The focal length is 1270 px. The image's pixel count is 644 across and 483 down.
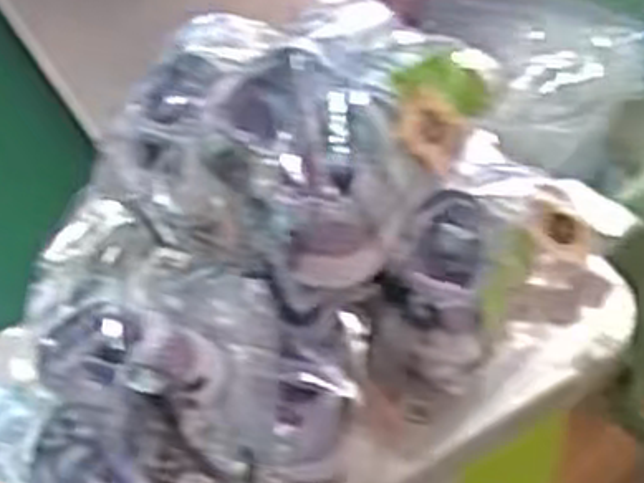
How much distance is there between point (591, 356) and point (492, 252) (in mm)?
102

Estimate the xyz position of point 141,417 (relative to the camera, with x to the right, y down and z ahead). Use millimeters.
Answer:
(-104, 102, 737)

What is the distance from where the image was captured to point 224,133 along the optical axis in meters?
0.778

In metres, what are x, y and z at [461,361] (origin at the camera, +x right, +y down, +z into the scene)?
(0.089, 0.076, 0.809)

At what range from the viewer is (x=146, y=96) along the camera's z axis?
0.904 meters

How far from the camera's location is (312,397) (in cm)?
73.9

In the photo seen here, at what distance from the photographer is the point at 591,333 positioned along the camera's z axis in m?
0.842

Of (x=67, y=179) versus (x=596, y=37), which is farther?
(x=596, y=37)

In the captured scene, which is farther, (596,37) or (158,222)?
(596,37)

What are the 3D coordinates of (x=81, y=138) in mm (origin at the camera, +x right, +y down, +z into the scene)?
(-187, -81, 989)

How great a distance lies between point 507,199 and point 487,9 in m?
0.702

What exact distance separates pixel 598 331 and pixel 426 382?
0.123m

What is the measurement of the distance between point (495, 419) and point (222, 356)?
0.189 m

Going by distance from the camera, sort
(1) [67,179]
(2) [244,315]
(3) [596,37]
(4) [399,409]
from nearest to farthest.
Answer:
1. (2) [244,315]
2. (4) [399,409]
3. (1) [67,179]
4. (3) [596,37]

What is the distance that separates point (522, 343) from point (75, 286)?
28.9 centimetres

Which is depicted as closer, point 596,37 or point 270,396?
point 270,396

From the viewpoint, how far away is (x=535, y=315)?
833 millimetres

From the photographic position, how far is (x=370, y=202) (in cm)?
76.3

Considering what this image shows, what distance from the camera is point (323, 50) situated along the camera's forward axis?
81.8 cm

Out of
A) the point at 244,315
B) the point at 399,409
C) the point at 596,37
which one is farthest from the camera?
the point at 596,37

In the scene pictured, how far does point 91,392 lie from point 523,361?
0.917 feet

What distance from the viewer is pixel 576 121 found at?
128.0 cm

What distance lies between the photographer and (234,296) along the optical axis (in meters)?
0.724
